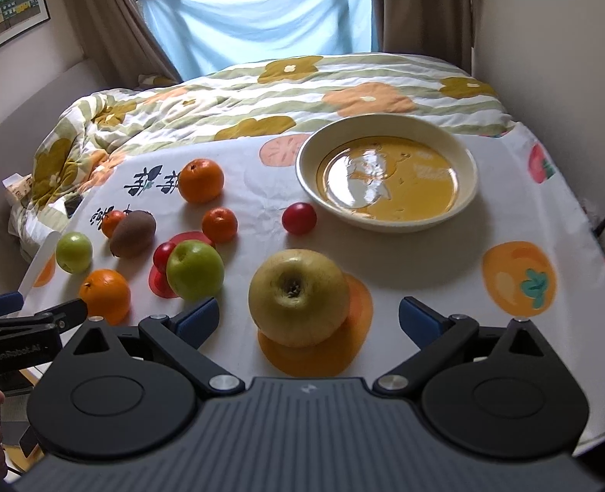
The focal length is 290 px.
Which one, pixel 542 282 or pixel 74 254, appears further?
pixel 74 254

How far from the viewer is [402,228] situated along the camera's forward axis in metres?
0.233

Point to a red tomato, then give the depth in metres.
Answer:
(299, 217), 0.271 metres

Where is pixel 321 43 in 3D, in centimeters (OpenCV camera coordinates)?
(10.0, -112.1, 130.2)

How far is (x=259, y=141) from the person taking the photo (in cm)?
40.5

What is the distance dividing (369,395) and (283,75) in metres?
1.226

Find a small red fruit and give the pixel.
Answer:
(162,255)

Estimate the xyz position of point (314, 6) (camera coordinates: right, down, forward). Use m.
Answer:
(0.057, -1.268, 1.132)

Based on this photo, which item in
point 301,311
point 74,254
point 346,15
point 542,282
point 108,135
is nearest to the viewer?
point 301,311

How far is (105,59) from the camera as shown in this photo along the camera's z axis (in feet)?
3.878

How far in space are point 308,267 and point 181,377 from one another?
0.437ft

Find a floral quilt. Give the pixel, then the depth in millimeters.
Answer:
(265, 95), 945 millimeters

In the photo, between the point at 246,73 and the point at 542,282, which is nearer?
the point at 542,282

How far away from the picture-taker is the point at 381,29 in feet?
3.671

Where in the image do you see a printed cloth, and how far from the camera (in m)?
(438, 272), 0.233 m

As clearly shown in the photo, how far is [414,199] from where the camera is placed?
0.281 m

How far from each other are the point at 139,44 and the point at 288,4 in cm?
91.1

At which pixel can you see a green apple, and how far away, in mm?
[195, 274], 224 mm

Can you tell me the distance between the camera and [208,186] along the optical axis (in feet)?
1.040

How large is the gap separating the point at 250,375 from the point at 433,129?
0.339 metres

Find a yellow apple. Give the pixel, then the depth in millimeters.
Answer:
(299,297), 182 millimeters

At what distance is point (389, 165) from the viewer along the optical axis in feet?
1.044

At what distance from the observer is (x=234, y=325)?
234mm
